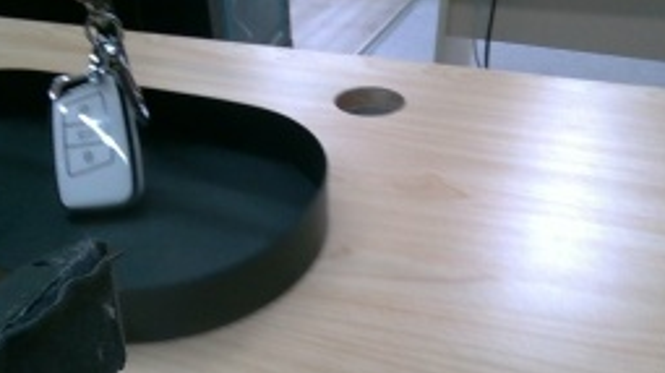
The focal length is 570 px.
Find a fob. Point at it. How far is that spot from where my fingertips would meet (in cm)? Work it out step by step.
Where the fingertips would meet: pixel (395, 259), depth ≈ 11.2 cm
Fob: pixel (97, 149), depth ≈ 27.6 cm
Forward = object depth − fingertip depth = 27.6 − 11.2 = 16.4 cm
Right of the fingertips ≈ -13.2 cm
Down from the fingertips ≈ -4.4 cm
Distance = √(forward² + right² + down²) = √(16.4² + (-13.2)² + (-4.4)²) = 21.5 cm
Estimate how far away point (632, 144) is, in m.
0.35
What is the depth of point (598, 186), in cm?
31.1
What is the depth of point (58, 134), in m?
0.28
